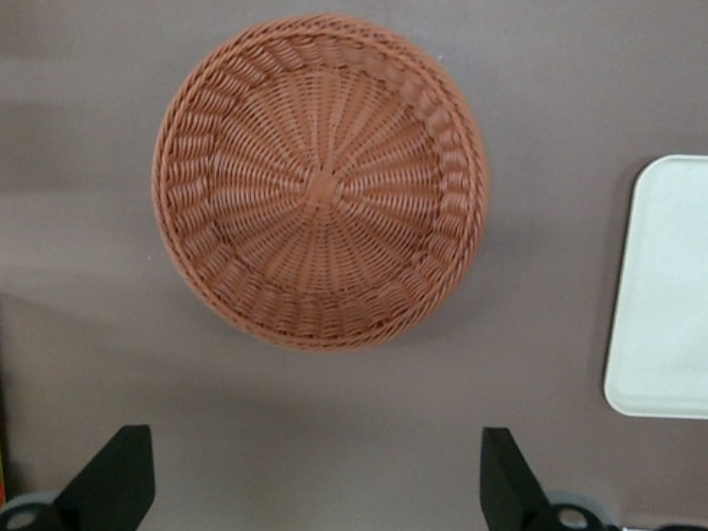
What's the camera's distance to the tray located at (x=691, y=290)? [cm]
54.2
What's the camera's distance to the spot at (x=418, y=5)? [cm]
48.9
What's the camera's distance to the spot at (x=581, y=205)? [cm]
52.7
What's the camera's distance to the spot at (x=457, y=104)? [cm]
45.2
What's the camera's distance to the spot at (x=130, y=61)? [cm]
51.7
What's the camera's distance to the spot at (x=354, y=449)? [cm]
61.3
